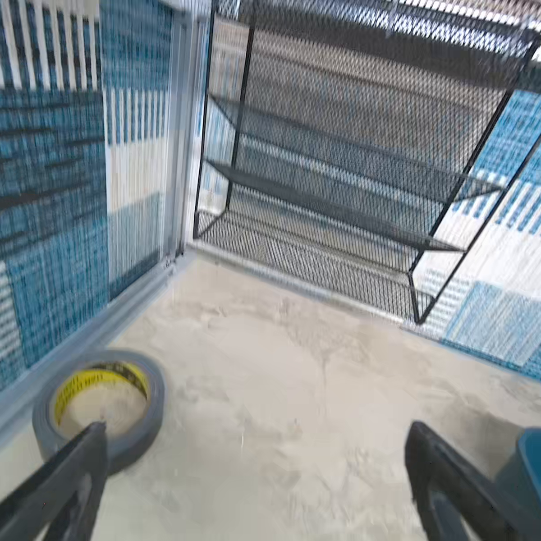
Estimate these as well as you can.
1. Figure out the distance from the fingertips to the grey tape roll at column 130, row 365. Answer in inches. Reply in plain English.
Right now, the grey tape roll at column 130, row 365 is 9.8 inches from the gripper tips.
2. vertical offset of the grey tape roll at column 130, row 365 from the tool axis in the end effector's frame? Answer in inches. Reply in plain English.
The gripper's vertical error to the grey tape roll at column 130, row 365, expressed in its own frame, is 5.3 inches down.
